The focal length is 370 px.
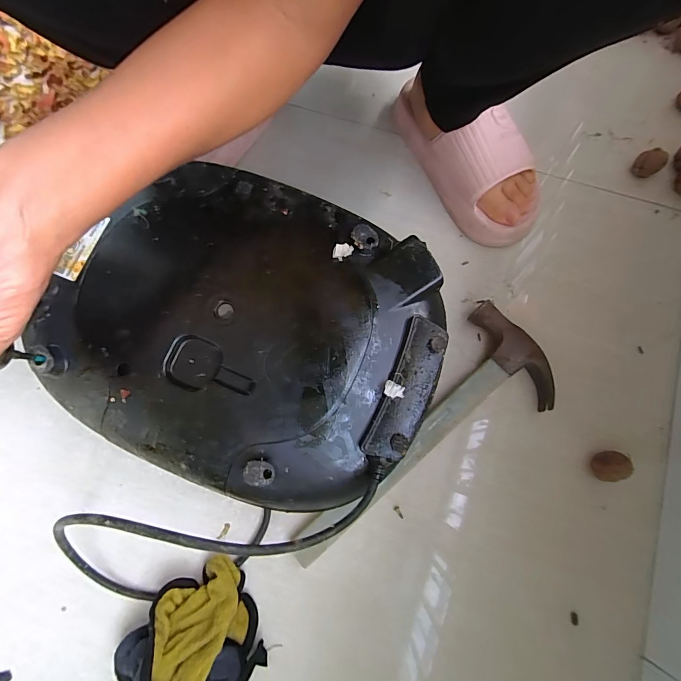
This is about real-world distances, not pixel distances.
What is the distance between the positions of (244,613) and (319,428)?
202 mm

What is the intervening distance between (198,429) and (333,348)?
127mm

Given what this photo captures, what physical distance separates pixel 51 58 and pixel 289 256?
608 mm

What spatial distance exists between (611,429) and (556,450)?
0.195 ft

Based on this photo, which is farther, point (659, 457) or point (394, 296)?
point (659, 457)

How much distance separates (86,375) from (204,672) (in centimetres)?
26.0

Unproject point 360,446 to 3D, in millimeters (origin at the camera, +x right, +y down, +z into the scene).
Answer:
(16, 87, 300)

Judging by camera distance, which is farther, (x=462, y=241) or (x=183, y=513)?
(x=462, y=241)

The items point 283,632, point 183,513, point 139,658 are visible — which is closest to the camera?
point 139,658

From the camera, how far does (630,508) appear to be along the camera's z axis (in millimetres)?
355

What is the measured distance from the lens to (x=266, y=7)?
215 millimetres

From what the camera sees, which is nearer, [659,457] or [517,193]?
[659,457]

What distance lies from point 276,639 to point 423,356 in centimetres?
29.5

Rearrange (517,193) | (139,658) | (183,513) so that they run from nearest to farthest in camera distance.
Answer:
(139,658) < (183,513) < (517,193)

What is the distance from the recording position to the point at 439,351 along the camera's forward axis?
0.30 m

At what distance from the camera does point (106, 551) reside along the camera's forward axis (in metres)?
0.37

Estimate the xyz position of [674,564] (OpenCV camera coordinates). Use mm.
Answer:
(286, 192, 315)

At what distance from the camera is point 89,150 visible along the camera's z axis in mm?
210

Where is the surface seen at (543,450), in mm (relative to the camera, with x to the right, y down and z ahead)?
(214, 116, 388)

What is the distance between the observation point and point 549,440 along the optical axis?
390mm

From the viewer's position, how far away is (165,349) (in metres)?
0.30

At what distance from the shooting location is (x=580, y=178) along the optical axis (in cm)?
50.6

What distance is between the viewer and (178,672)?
0.994ft
